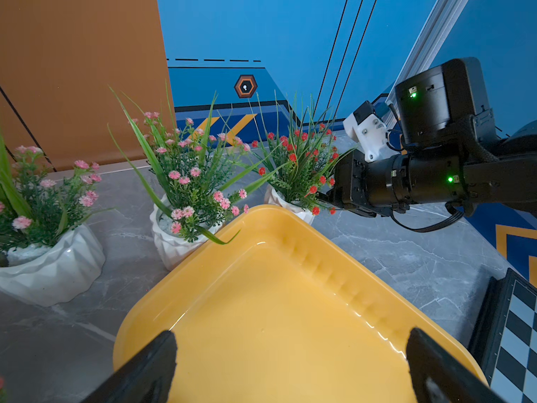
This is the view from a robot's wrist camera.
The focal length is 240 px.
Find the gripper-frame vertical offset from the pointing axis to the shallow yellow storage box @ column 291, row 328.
19.3cm down
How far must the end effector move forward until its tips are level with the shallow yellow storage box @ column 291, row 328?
approximately 15.4cm
